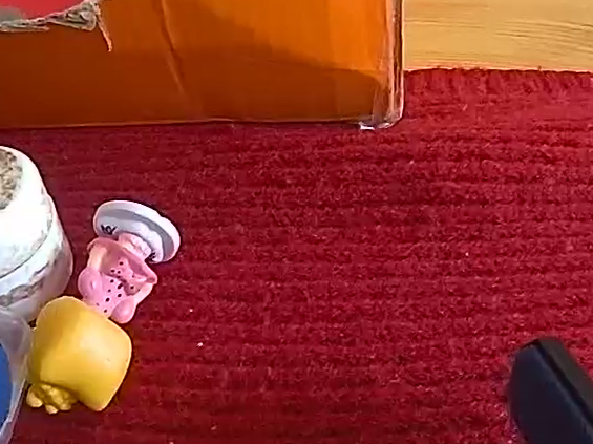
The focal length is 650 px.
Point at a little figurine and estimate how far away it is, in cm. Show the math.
Position in the image: (135, 237)
Endpoints: (95, 239), (157, 281)
Span in the image = √((157 − 95)² + (281 − 239)²) = 75 px
Actual span ≈ 1.6 cm
Distance = focal length × actual span ÷ span in the image = 650 × 1.6 ÷ 75 = 13.9 cm
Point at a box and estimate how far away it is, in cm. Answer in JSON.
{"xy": [299, 39], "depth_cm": 16.3}
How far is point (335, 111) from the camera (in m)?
0.185
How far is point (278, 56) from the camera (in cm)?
16.7
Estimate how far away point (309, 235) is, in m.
0.157
